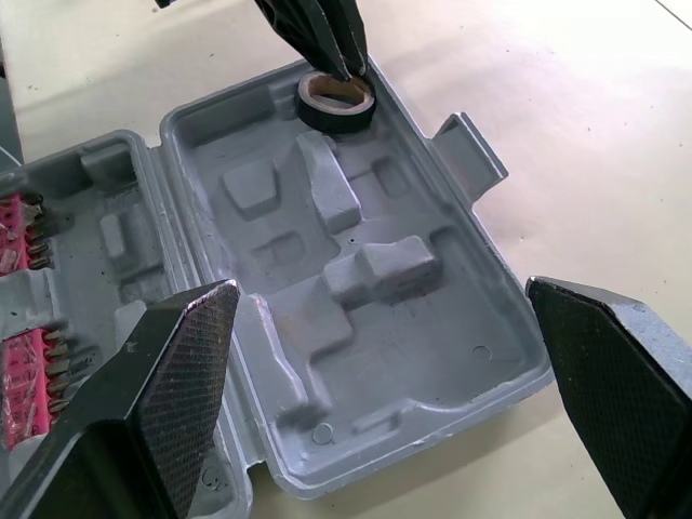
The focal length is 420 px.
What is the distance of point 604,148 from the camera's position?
22.0 centimetres

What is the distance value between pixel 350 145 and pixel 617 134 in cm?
14.2

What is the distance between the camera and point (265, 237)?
0.21 m

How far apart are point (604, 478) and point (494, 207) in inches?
6.03

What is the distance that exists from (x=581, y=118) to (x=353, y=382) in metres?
0.19

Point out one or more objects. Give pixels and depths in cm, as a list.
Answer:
- tape roll [335,108]: 21.6 cm

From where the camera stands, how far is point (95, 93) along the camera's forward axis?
261mm

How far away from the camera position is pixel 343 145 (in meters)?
0.22

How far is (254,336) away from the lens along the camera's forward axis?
0.18 meters

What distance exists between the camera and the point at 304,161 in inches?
8.45

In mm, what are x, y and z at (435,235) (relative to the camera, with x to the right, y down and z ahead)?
(41, -11, 198)

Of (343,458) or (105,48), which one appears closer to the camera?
(343,458)

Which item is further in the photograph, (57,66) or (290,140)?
(57,66)

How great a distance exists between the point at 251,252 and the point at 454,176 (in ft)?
0.33

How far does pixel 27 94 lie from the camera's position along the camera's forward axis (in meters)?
0.27

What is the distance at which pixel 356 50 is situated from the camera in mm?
194

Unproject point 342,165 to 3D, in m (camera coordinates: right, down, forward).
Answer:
(-0.003, -0.047, 0.217)
